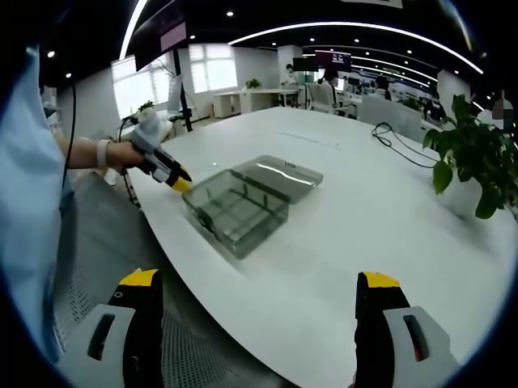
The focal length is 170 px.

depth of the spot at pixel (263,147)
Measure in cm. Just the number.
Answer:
54.5
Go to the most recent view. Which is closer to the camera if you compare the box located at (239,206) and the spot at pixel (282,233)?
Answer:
spot at pixel (282,233)
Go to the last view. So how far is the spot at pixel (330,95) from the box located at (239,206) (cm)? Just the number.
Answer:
208.1
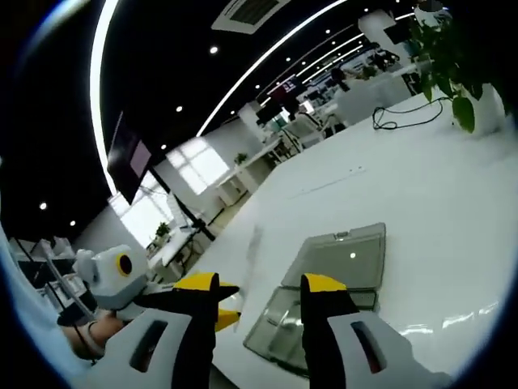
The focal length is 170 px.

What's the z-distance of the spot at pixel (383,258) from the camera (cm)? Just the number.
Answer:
16.8
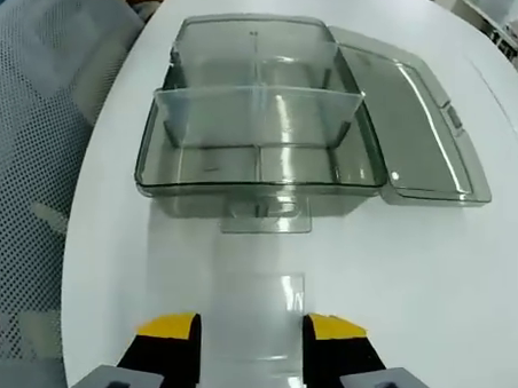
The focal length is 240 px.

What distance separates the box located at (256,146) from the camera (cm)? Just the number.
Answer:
15.8
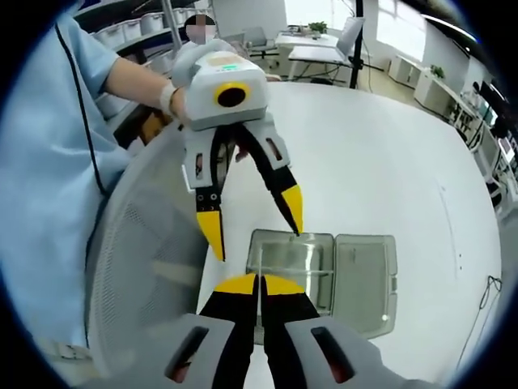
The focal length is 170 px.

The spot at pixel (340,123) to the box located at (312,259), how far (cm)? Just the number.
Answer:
37.1
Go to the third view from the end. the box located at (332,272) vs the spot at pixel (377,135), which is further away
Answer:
spot at pixel (377,135)
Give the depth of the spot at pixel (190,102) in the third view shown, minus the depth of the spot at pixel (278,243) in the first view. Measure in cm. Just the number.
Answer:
-13.3
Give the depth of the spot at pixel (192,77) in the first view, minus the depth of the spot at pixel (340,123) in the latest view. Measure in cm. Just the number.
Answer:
323.1
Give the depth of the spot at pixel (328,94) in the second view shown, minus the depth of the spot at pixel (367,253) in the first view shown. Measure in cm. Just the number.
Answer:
456.9
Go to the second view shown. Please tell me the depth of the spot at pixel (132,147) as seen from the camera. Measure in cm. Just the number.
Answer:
69.8
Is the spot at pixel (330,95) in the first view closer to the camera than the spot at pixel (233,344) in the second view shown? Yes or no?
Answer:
No.
